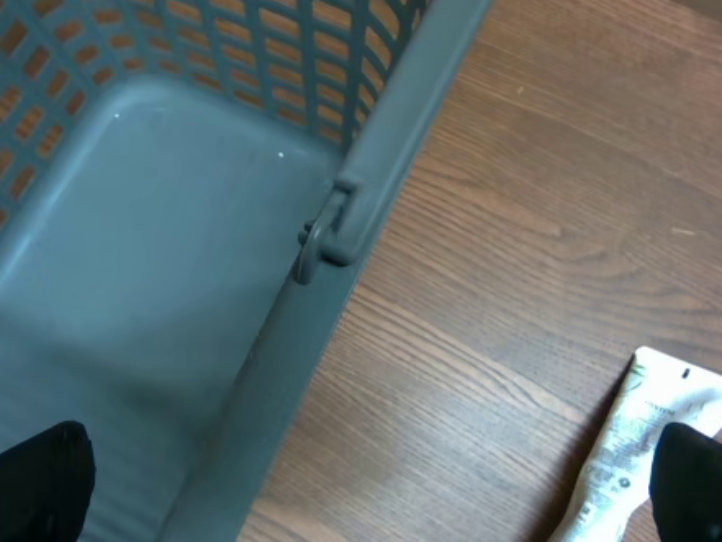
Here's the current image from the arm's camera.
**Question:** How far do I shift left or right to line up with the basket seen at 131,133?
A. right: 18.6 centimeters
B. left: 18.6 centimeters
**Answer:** B

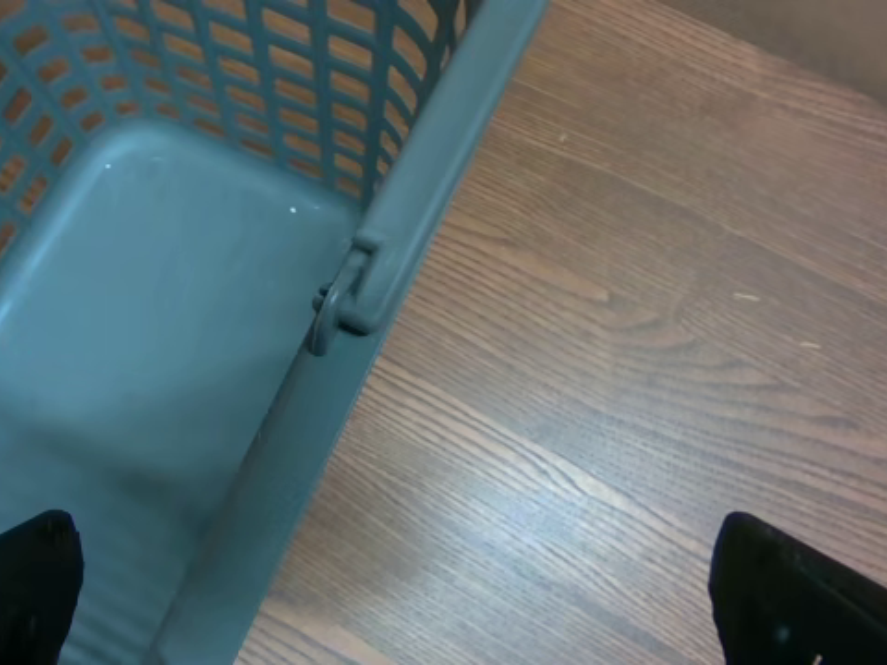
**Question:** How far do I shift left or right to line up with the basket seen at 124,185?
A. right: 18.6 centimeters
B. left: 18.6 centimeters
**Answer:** B

